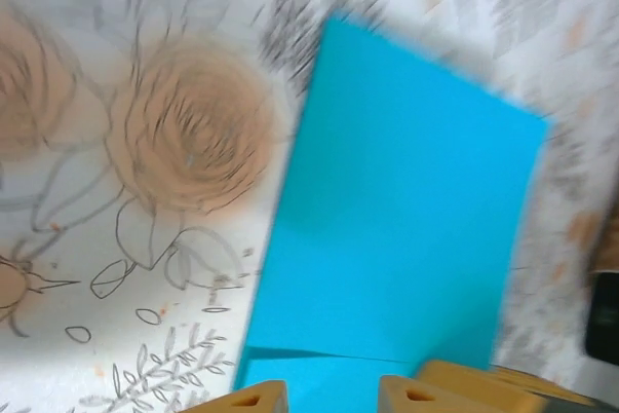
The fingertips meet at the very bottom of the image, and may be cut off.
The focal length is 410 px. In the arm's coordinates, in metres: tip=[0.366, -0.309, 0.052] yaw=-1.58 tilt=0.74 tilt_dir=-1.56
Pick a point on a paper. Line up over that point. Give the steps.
Paper: at (400, 205)
Where the gripper would land: (237, 322)
Offset right in the image: about 0.061 m
Offset up in the image: about 0.026 m
Image right, in the arm's axes = (cos(yaw), sin(yaw)) = (cos(-1.58), sin(-1.58)) = (-0.009, -1.000)
Image up, in the arm's axes = (-sin(yaw), cos(yaw)) = (1.000, -0.009)
Move = offset right * image right + offset up * image up = 0.061 * (-0.009, -1.000) + 0.026 * (1.000, -0.009) = (0.025, -0.061) m
Target = tip + move = (0.366, -0.309) + (0.025, -0.061) = (0.391, -0.370) m
Distance to move = sqrt(0.025^2 + (-0.061)^2) = 0.066 m
Lined up already (within 0.02 m)? 0.066 >= 0.02, so no
